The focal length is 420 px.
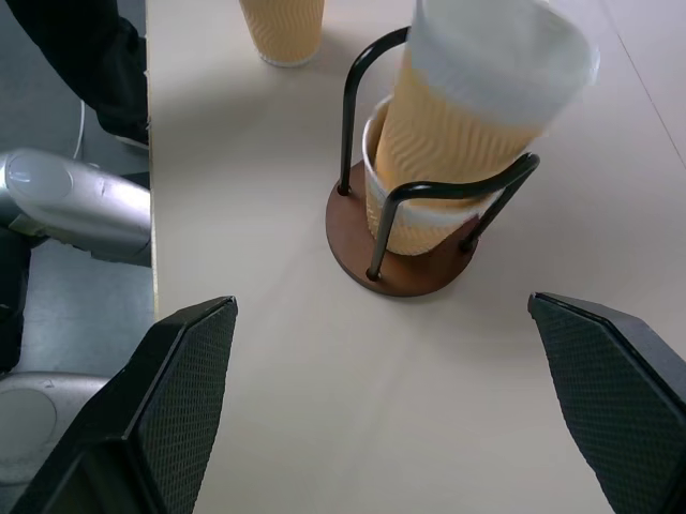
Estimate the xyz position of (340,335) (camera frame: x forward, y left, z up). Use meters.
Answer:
(0.277, -0.001, -0.049)

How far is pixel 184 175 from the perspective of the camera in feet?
1.007

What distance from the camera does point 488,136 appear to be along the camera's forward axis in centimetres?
16.3

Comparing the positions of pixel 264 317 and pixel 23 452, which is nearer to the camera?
pixel 264 317

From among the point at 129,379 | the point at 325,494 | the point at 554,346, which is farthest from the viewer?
the point at 325,494

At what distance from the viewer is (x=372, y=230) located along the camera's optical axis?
275mm

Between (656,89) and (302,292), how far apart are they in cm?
34.2

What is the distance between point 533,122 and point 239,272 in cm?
20.0

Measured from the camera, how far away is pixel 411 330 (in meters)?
0.280

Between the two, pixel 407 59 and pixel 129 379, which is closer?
pixel 129 379

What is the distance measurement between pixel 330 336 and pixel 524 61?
192 millimetres

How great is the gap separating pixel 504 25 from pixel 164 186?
0.243m

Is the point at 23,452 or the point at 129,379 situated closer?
the point at 129,379

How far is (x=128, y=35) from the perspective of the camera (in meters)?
0.908

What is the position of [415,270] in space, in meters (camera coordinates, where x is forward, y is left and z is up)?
(0.283, -0.051, -0.007)

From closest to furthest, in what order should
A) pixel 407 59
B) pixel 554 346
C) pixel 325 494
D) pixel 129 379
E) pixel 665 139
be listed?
pixel 129 379 → pixel 554 346 → pixel 407 59 → pixel 325 494 → pixel 665 139

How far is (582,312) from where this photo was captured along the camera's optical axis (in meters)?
0.084

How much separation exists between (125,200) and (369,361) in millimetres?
346

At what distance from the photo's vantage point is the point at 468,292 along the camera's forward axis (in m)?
0.288

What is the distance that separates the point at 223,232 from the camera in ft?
0.968

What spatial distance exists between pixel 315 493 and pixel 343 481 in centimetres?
1.8

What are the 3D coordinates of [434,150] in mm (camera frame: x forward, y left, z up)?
(178, -41, 46)

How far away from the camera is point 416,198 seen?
6.97 inches
